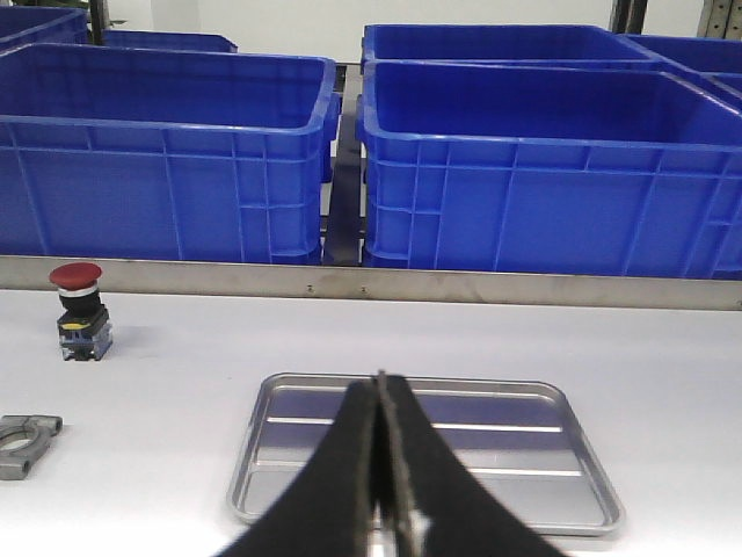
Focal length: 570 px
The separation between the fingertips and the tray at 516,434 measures 33.1cm.
